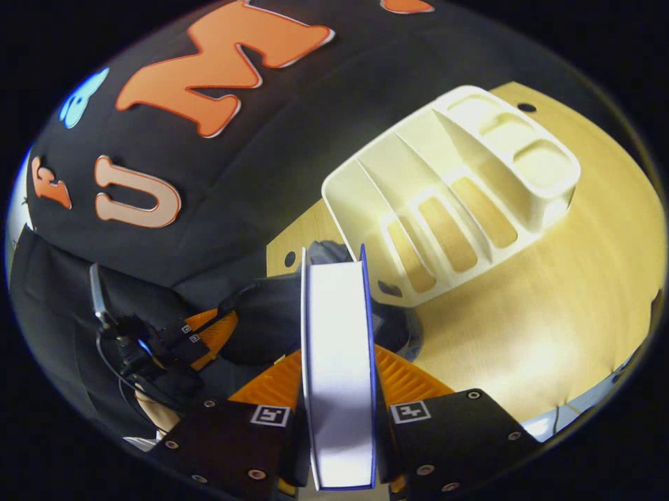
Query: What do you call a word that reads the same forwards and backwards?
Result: A palindrome
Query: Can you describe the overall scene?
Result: A gripper with orange fingers is holding a book with its page edges facing the camera. Beyond it, a cream compartment tray sits on a wooden surface. Dark fabric with colorful letters covers the background, and another orange-fingered gripper is visible to the left.
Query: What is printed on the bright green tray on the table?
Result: The tray is cream, not green, and no print is visible.
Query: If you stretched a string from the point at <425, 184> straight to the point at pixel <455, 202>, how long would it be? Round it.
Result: 7 cm
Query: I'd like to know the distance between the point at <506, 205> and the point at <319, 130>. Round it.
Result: 41 cm
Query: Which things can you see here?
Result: There is a book, a compartment tray, a wooden table, dark fabric, letter decorations, and grippers with orange fingers.
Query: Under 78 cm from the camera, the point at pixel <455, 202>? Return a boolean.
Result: true
